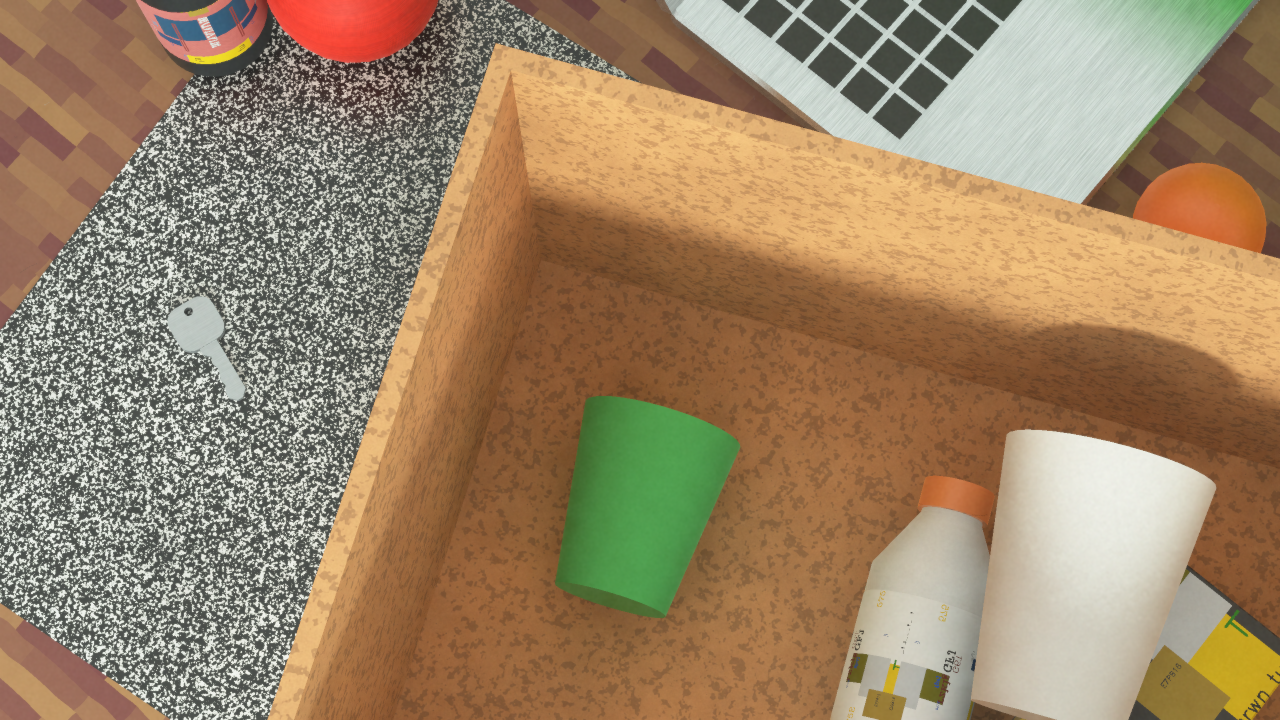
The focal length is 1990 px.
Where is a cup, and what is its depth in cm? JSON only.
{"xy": [639, 502], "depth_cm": 80.3}
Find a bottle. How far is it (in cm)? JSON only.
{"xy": [922, 613], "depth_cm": 80.1}
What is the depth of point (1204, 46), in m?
0.912
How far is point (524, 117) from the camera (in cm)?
72.6
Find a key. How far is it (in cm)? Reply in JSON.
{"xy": [205, 339], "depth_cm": 88.5}
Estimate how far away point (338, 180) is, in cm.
90.8
